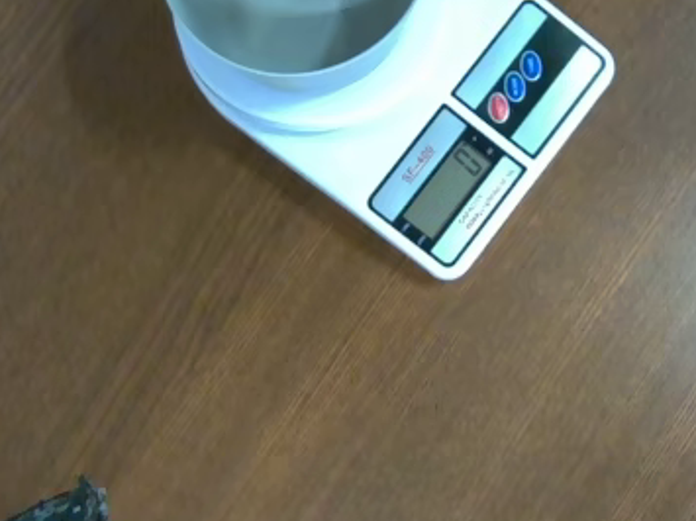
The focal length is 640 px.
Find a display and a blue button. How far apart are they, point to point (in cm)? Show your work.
Display: at (459, 173), depth ≈ 33.1 cm
Blue button: at (534, 65), depth ≈ 33.6 cm
Difference in the image plane ≈ 7.0 cm
Depth difference = 33.6 - 33.1 = 0.5 cm
Total distance = √(difference in the image plane² + depth difference²) = √(7.0² + 0.5²) = 7.0 cm
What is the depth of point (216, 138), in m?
0.356
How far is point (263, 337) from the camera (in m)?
0.344
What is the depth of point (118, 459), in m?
0.339
